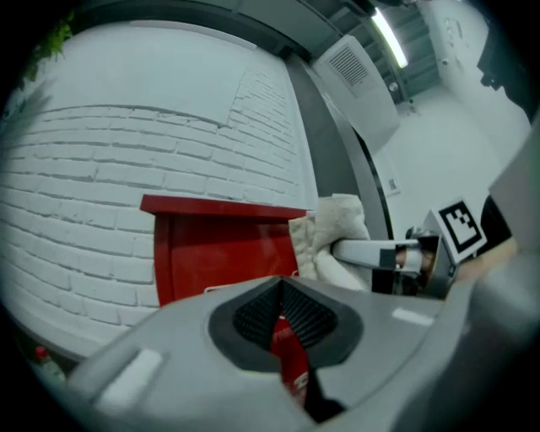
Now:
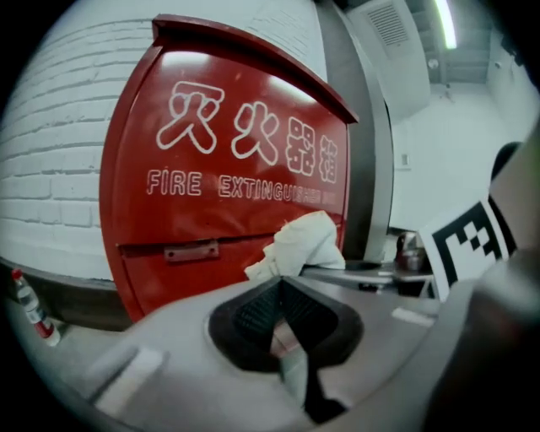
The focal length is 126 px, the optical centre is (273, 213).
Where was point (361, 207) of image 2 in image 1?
hidden
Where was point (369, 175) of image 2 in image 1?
hidden
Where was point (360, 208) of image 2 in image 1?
hidden
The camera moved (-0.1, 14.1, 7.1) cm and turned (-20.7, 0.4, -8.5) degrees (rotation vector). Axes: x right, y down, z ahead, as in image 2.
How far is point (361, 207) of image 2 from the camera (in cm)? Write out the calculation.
In image 1: hidden, so can't triangulate
Depth ~ 38.0 cm
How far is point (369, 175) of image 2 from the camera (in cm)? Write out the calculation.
In image 1: hidden, so can't triangulate
Depth ~ 35.3 cm
